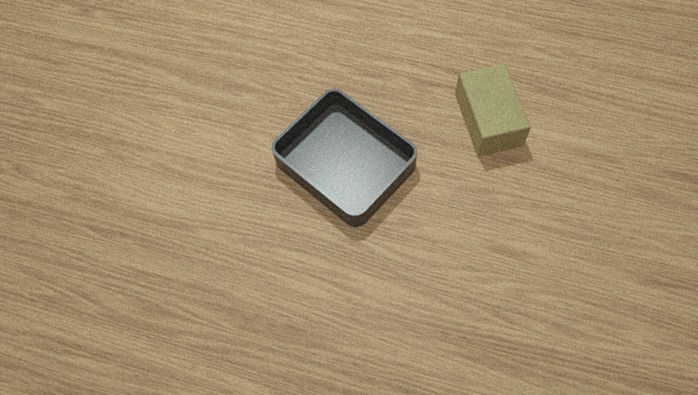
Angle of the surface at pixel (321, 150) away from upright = 90 deg
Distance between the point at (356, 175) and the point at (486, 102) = 0.123 m
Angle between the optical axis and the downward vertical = 25 deg
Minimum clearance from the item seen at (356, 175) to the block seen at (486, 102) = 0.052 m
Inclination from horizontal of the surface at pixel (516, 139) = 90 deg
